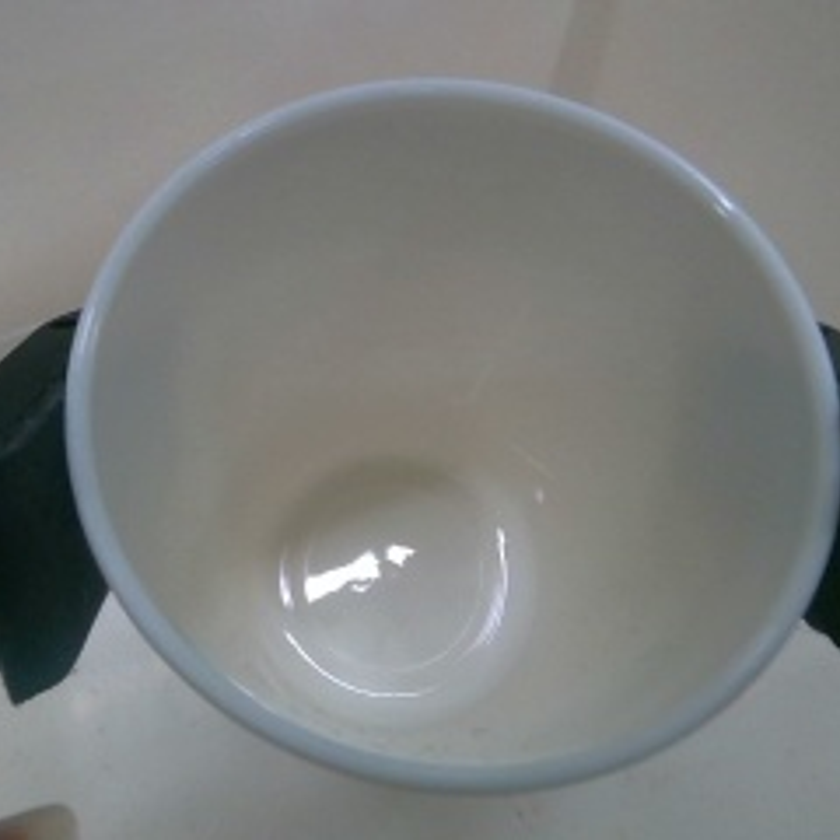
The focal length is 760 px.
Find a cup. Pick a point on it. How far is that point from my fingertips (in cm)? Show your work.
Where the fingertips would meet: pixel (411, 387), depth ≈ 10.8 cm
Cup: pixel (453, 435), depth ≈ 14.0 cm
Forward = object depth - fingertip depth = 14.0 - 10.8 = 3.2 cm
Right of the fingertips ≈ 0.9 cm
Down from the fingertips ≈ 0.7 cm
Total distance = √(forward² + right² + down²) = √(3.2² + 0.9² + 0.7²) = 3.4 cm
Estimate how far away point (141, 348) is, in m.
0.089
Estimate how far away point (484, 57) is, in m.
0.178
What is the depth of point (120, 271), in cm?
8.3
